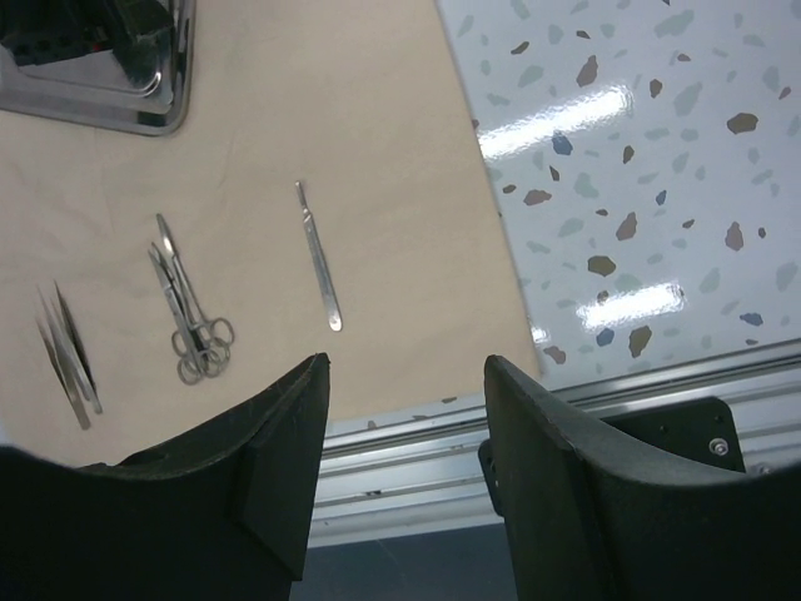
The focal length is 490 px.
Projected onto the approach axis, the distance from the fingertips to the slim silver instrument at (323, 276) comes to 220 millimetres.
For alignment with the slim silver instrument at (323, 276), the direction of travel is left.
